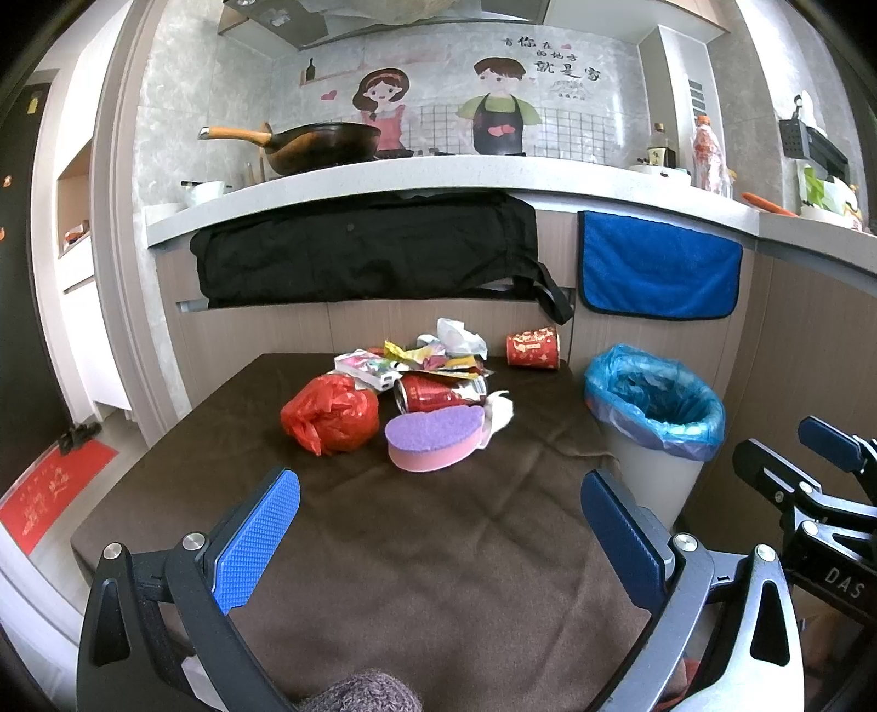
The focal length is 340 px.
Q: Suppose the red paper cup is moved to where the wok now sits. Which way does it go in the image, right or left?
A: Left
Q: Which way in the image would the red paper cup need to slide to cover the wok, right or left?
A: Left
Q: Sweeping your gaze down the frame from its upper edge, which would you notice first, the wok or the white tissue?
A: The wok
